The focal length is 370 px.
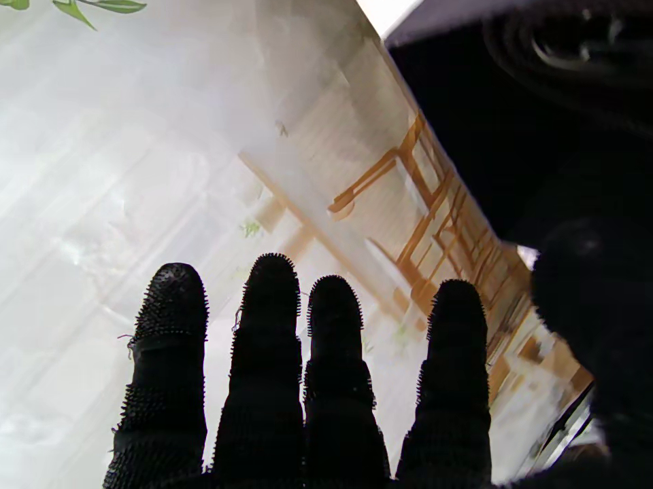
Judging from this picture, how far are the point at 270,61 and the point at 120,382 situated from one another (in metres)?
0.389

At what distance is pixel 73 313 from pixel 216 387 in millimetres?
186

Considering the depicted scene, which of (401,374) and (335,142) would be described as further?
(401,374)

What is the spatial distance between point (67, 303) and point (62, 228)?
0.073 m

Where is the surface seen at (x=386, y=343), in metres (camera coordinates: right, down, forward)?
(0.103, 0.172, 0.639)

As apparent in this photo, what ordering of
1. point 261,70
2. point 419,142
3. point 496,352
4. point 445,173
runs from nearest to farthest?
point 261,70 → point 419,142 → point 445,173 → point 496,352

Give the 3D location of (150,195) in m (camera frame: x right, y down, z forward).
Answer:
(-0.177, -0.049, 0.377)

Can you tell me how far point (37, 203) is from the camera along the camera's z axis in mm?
330

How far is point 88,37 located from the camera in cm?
32.9

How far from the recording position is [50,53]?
0.316 metres

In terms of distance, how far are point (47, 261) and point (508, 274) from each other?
853 mm

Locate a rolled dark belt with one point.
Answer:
(619, 61)

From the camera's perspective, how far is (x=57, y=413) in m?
0.369

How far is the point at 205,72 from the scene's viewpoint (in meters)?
0.386

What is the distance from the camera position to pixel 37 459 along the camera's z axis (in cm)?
36.5

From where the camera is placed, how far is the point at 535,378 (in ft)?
3.806

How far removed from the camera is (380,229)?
0.572 meters

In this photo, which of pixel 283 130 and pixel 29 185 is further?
pixel 283 130
